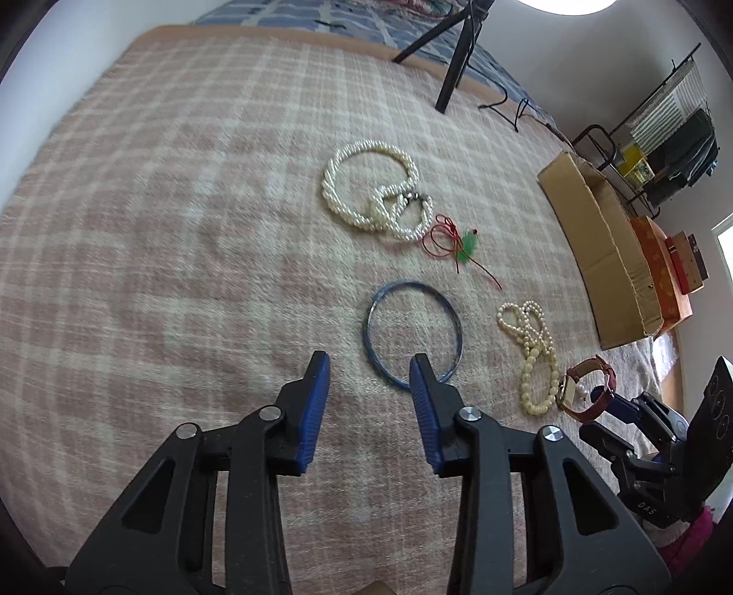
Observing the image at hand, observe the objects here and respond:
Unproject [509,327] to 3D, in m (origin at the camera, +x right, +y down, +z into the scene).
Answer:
(0.108, 0.029, 0.195)

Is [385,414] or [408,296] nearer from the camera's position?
[385,414]

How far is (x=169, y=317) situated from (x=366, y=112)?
251 mm

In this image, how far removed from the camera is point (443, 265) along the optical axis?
199 mm

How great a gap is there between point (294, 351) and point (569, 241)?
338mm

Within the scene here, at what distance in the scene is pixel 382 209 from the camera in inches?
7.30

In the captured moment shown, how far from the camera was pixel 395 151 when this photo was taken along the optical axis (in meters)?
0.229

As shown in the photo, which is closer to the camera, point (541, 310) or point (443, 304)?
point (443, 304)

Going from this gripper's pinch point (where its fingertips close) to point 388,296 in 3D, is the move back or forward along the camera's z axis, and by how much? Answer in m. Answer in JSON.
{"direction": "forward", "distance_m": 0.044}

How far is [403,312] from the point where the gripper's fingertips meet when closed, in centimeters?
5.2

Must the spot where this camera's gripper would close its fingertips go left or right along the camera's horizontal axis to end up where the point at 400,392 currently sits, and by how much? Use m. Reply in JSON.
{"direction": "right", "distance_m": 0.019}

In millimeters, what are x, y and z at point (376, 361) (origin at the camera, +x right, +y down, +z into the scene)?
(5, 40, 154)

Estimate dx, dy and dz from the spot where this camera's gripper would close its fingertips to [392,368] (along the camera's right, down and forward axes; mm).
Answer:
(15, 11, 28)

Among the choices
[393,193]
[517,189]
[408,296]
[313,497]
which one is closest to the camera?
[313,497]

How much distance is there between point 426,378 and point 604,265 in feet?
0.949

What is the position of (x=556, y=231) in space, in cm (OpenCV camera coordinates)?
(23.2, -7.1, 28.6)

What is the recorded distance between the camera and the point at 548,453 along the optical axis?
0.056m

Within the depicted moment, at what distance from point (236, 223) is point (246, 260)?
2.6cm

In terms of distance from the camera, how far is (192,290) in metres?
0.134

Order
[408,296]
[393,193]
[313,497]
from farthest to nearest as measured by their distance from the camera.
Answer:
[393,193] > [408,296] > [313,497]

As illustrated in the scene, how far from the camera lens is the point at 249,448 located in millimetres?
60

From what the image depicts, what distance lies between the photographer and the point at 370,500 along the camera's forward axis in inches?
4.88

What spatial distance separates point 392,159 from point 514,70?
180.2cm

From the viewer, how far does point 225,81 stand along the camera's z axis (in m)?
0.206

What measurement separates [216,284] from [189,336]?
0.107ft

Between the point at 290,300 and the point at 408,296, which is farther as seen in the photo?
the point at 408,296

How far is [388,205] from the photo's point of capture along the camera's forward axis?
0.204 metres
